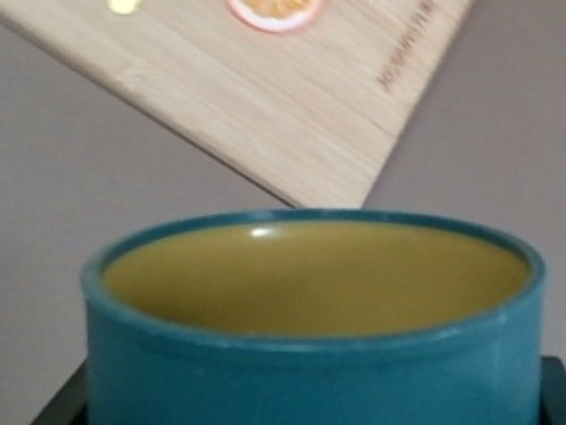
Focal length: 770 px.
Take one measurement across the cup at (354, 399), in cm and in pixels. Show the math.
Actual span ≈ 6.9 cm
Edges: (88, 399), (539, 399)
Span in the image = 539 - 88 = 451 px
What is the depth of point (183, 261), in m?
0.148
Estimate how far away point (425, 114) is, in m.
0.481
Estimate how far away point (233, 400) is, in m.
0.096
